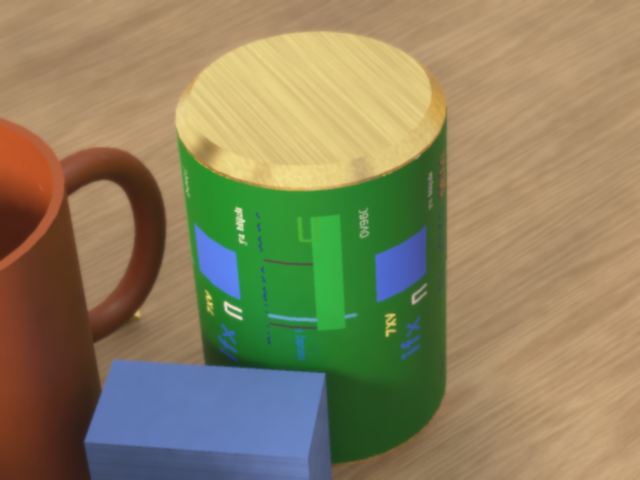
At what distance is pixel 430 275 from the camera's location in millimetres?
462

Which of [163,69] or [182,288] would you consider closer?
[182,288]

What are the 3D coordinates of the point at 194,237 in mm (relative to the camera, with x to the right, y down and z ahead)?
(-35, -1, 460)

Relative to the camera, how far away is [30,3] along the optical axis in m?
0.71

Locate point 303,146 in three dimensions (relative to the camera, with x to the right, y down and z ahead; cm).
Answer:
(-0.4, -2.4, 42.9)

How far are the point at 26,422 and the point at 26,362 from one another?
0.78 inches

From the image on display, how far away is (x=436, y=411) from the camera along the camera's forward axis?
499 millimetres

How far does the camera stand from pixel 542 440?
494 mm

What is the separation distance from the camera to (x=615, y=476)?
481 millimetres

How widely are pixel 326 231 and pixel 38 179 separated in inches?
3.57

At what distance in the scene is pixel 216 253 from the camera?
45.0cm

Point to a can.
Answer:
(323,226)

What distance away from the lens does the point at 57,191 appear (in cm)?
44.0

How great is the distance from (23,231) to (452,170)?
180 mm

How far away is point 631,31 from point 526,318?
18.5 centimetres

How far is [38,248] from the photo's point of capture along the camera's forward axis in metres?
0.42

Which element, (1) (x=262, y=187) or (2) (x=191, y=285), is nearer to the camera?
(1) (x=262, y=187)

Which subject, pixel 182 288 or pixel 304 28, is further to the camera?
pixel 304 28
